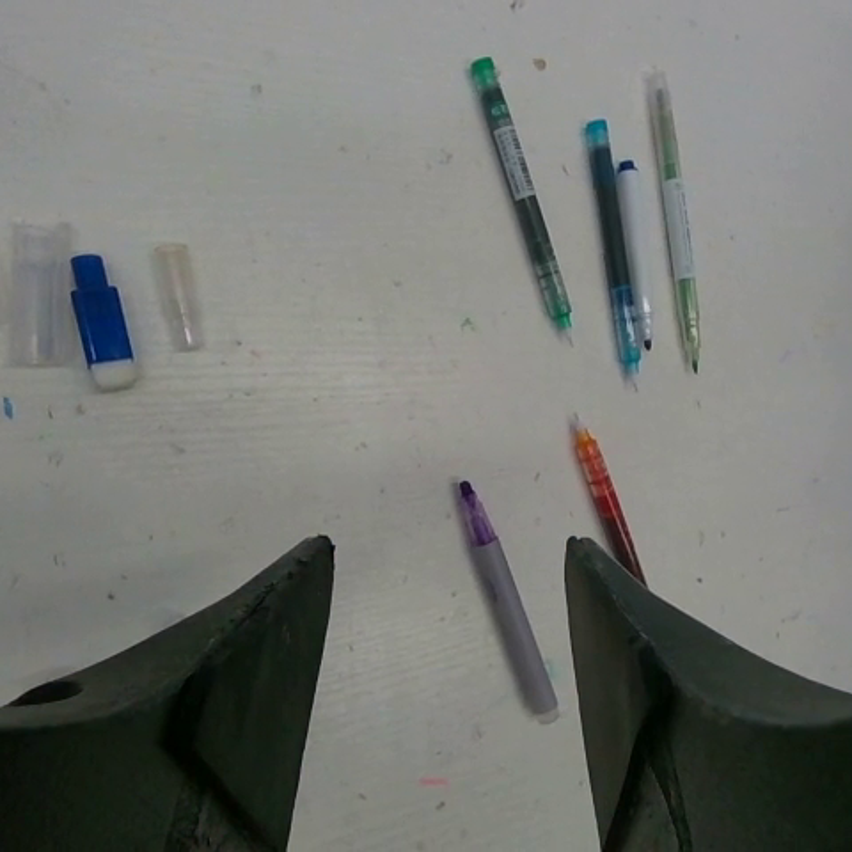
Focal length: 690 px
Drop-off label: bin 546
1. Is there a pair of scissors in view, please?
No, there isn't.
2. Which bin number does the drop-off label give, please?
Bin 546.
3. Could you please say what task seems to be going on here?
Picking up or sorting pens.
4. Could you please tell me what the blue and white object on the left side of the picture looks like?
It looks like a small eraser in a blue holder with a white end.
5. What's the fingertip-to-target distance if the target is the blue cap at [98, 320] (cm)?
13.6 cm, roughly.
